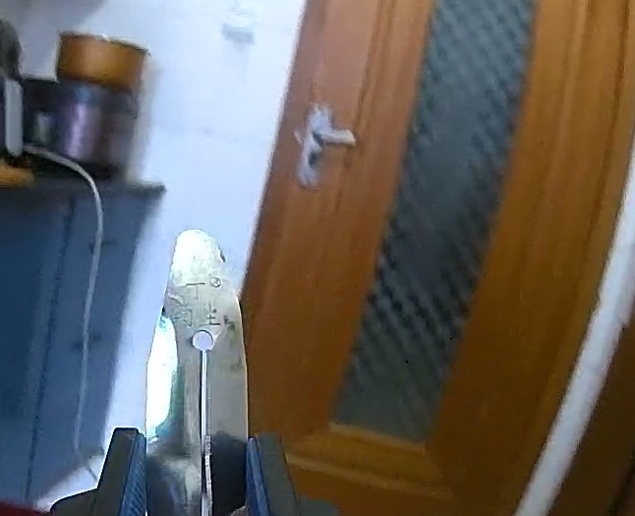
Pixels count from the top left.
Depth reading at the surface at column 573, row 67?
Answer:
133 cm
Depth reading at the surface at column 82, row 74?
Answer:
127 cm
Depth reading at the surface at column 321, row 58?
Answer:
134 cm
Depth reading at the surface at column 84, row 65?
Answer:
126 cm
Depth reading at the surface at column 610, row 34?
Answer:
132 cm
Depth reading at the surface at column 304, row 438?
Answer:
145 cm
